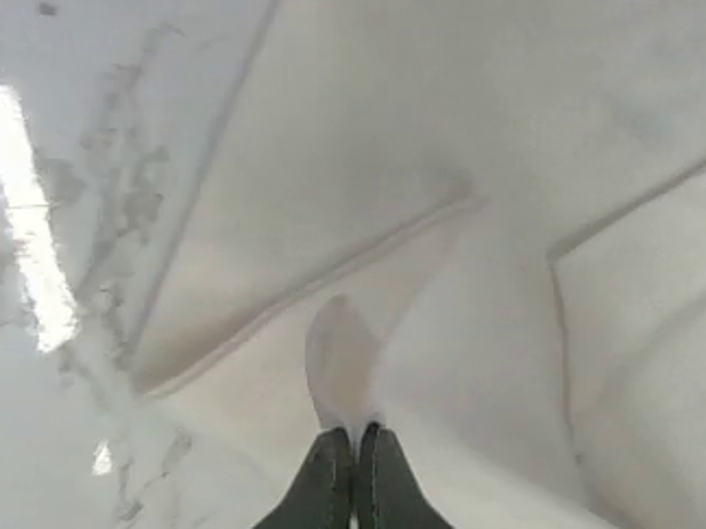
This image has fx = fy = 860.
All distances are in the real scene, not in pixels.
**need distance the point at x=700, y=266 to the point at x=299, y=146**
138 millimeters

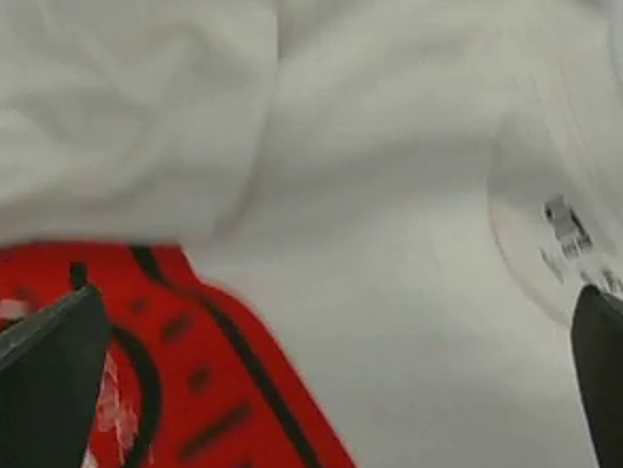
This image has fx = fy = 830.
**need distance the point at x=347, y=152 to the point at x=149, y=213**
86 millimeters

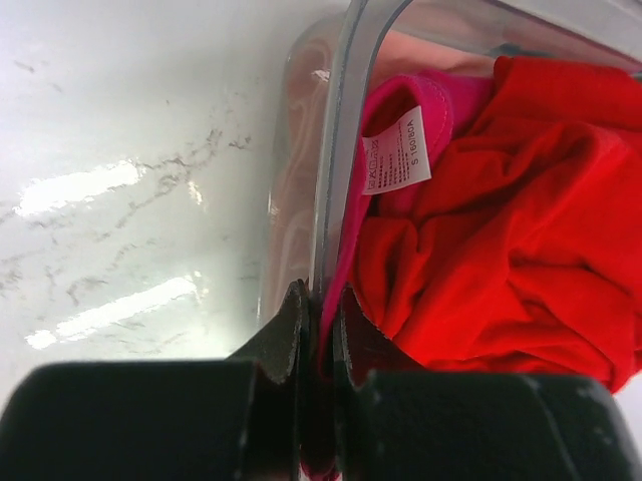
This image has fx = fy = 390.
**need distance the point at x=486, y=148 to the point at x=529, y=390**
161 millimeters

